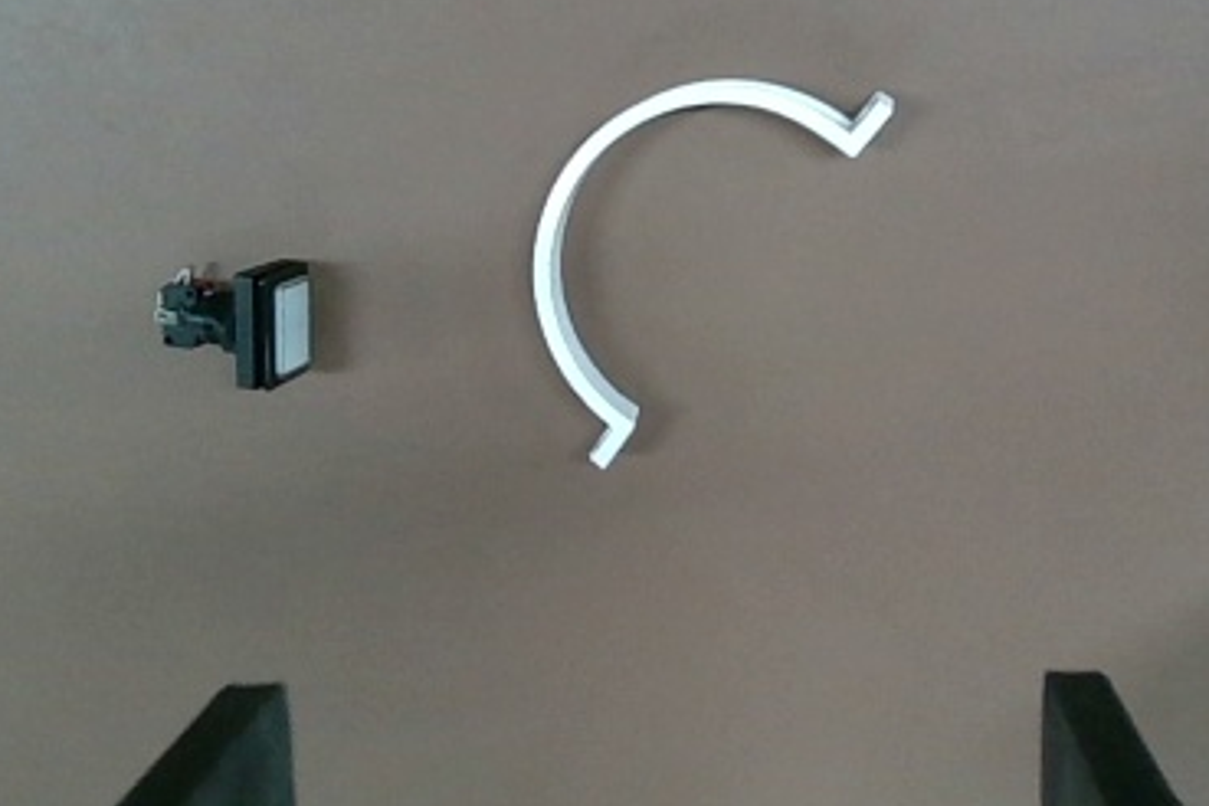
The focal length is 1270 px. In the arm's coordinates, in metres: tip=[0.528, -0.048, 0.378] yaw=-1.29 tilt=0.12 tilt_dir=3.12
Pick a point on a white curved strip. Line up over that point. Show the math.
White curved strip: pixel (850, 135)
Where the gripper would land: (761, 191)
Offset right in the picture ≈ 0.038 m
Offset up in the picture ≈ 0.026 m
Picture right, in the arm's axes = (cos(yaw), sin(yaw)) = (cos(-1.29), sin(-1.29)) = (0.277, -0.961)
Picture up, in the arm's axes = (-sin(yaw), cos(yaw)) = (0.961, 0.277)
Move = offset right × picture right + offset up × picture up = 0.038 × (0.277, -0.961) + 0.026 × (0.961, 0.277) = (0.036, -0.029) m
New position = tip + move = (0.528, -0.048) + (0.036, -0.029) = (0.564, -0.077) m
Length of the move = √(0.036² + (-0.029)²) = 0.046 m
Lined up already (within 0.02 m)? 0.046 ≥ 0.02, so no
